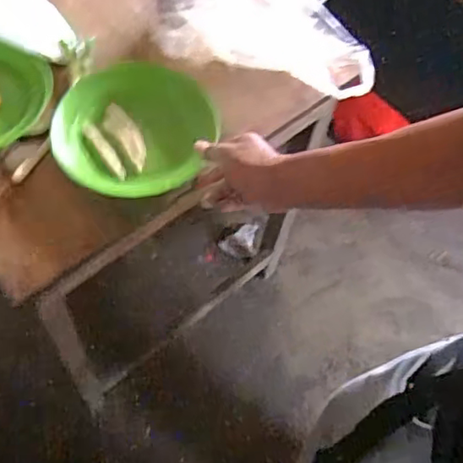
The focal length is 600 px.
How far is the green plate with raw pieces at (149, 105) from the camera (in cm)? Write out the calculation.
Edge pixels: (49, 130), (219, 130)
Physical span ≈ 22.8 cm
Apparent span = 219 − 49 = 170 px
Distance = focal length × physical span / apparent span = 600 × 22.8 / 170 = 80.5 cm
